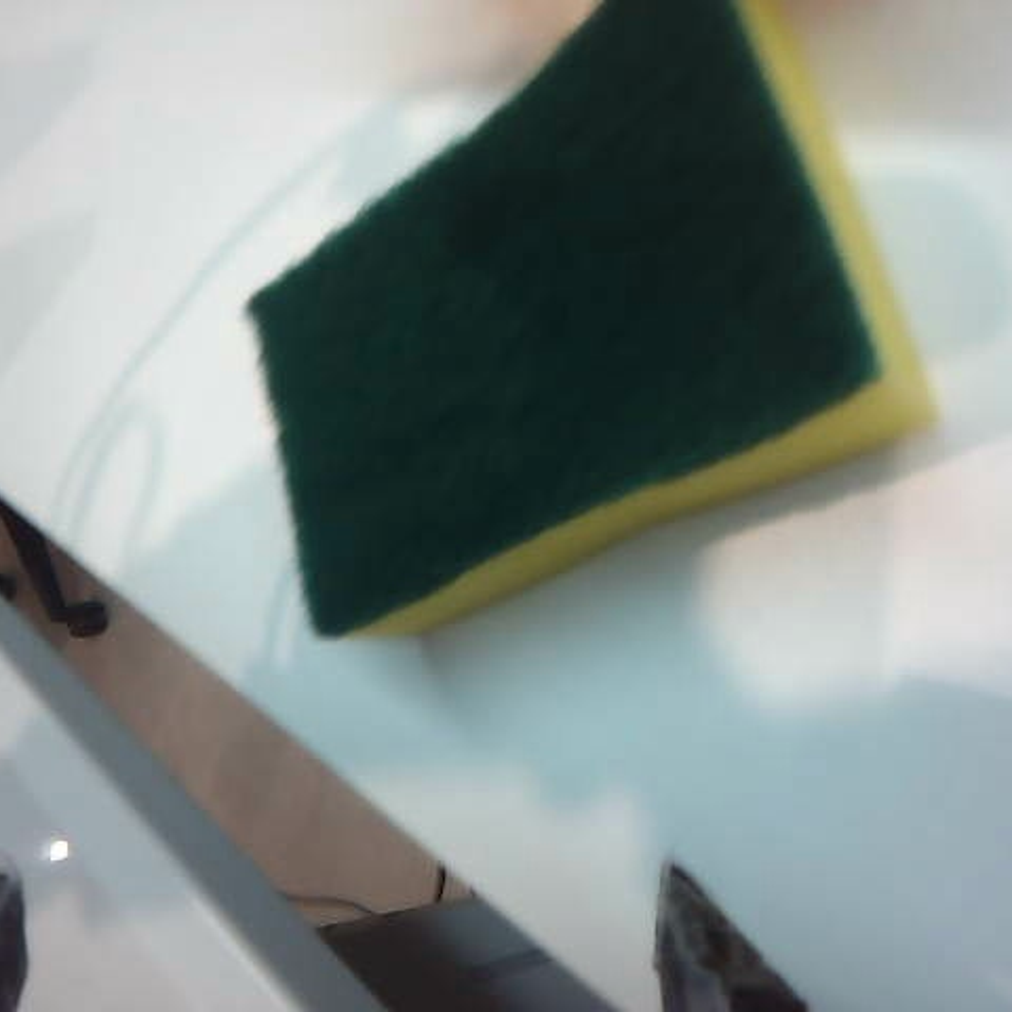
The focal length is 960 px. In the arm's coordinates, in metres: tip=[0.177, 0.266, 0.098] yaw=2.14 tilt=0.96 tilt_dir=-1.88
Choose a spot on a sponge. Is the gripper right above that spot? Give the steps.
Sponge: at (616, 317)
Going straight down, the gripper lands at: (700, 796)
Error right in the image ≈ 0.005 m, ignoring height (the point only appears left of the landing spot because of the viewpoint)
Error up in the image ≈ 0.067 m
Image right, in the arm's axes = (cos(yaw), sin(yaw)) = (cos(2.14), sin(2.14)) = (-0.539, 0.842)
Image up, in the arm's axes = (-sin(yaw), cos(yaw)) = (-0.842, -0.539)
Move = error right × image right + error up × image up = 0.005 × (-0.539, 0.842) + 0.067 × (-0.842, -0.539) = (-0.059, -0.032) m
Target = tip + move = (0.177, 0.266) + (-0.059, -0.032) = (0.118, 0.234) m
Distance to move = √((-0.059)² + (-0.032)²) = 0.067 m
Lined up (within 0.02 m)? 0.067 ≥ 0.02, so no
